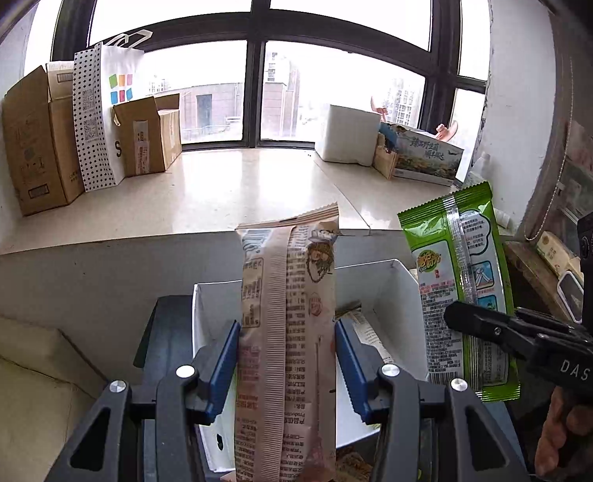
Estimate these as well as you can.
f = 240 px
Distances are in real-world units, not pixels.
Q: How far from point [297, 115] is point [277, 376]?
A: 866mm
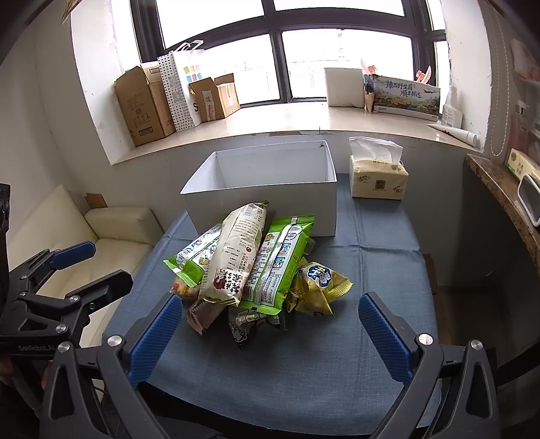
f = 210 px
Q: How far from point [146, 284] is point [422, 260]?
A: 544mm
